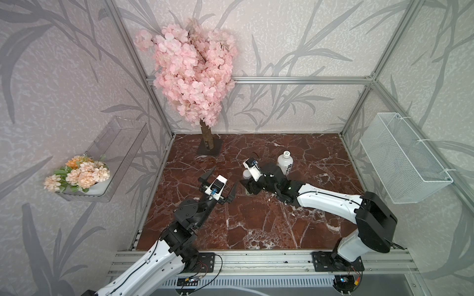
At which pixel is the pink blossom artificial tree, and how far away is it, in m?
(201, 86), 0.650 m
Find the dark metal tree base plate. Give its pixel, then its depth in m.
(202, 150), 1.135 m
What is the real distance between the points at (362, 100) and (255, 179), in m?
0.81
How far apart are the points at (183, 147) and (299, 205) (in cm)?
83.5
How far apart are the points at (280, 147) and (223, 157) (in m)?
0.36
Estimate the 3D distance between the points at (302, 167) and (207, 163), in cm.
56.0
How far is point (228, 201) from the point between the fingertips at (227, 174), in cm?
9.8
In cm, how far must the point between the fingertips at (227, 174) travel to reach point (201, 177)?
10.3
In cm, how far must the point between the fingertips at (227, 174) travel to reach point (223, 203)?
10.9
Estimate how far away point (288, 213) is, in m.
0.89
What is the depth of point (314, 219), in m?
0.87
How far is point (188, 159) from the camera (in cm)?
109.7
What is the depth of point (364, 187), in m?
1.02
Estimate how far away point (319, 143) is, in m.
1.18
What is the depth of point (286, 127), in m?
1.25
